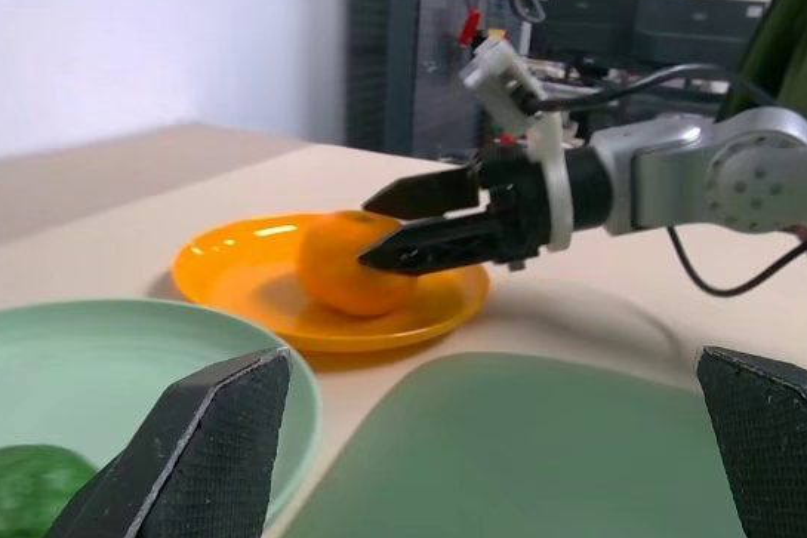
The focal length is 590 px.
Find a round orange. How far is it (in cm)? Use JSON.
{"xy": [351, 264], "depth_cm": 32.2}
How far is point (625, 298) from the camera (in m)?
0.421
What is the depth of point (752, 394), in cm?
8.3
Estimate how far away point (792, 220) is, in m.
0.301
